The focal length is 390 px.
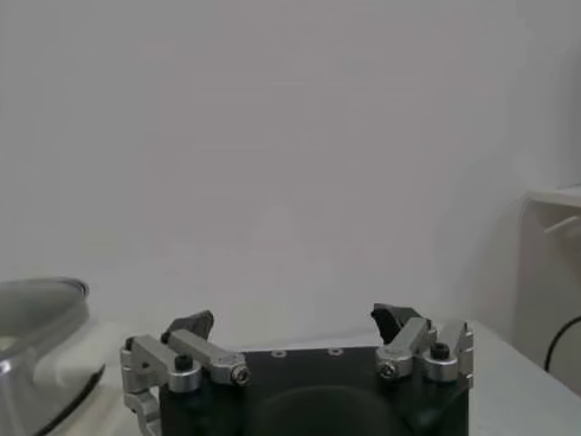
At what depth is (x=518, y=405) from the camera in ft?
1.576

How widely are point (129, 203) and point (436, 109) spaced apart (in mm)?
555

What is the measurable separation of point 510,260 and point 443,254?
0.132 m

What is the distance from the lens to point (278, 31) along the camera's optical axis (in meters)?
0.645

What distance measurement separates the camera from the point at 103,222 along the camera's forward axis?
65.8 cm

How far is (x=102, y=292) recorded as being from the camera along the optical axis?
2.219ft

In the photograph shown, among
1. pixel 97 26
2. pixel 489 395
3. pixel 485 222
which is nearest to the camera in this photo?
pixel 489 395

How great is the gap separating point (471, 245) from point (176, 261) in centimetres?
54.0

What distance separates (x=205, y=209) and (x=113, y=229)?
16.4 centimetres

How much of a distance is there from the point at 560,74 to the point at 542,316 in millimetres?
446

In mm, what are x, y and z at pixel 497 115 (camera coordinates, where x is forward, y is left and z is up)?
(702, -364, 180)

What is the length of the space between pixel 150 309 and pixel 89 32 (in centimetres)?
47.6

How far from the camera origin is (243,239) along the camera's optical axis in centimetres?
69.0

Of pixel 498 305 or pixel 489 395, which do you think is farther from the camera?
pixel 498 305

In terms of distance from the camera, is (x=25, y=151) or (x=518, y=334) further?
(x=518, y=334)

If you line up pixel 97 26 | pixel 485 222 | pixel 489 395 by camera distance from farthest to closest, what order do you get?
1. pixel 485 222
2. pixel 97 26
3. pixel 489 395

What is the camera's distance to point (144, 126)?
64.3 cm

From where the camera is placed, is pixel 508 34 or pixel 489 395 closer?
pixel 489 395

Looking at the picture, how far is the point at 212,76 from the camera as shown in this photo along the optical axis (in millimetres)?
644

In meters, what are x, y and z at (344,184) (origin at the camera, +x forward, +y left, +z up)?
(0.694, -0.095, 0.059)

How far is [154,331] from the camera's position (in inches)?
27.45

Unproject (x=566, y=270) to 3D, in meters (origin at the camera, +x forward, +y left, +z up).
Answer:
(0.743, -0.514, -0.099)

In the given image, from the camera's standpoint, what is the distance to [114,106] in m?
0.634
